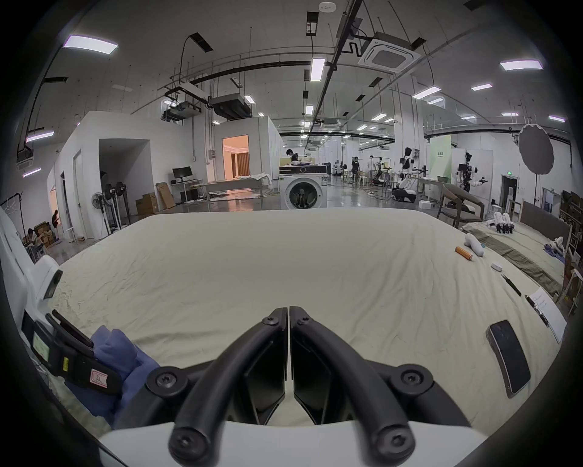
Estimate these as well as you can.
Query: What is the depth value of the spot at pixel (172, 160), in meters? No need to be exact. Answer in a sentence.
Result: The range from the camera to the spot at pixel (172, 160) is 4.84 meters.
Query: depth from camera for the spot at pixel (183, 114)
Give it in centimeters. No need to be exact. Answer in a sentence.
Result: The camera sees the spot at pixel (183, 114) at a depth of 446 centimeters.
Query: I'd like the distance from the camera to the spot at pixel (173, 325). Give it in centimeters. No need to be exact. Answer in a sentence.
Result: The distance from the camera to the spot at pixel (173, 325) is 24 centimeters.
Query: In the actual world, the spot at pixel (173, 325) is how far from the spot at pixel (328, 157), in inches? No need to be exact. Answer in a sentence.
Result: A straight line from the spot at pixel (173, 325) to the spot at pixel (328, 157) would be 315 inches long.
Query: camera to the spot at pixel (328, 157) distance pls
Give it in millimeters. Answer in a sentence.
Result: The spot at pixel (328, 157) has a depth from the camera of 7152 millimeters.
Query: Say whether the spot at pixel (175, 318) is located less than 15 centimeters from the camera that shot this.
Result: No.
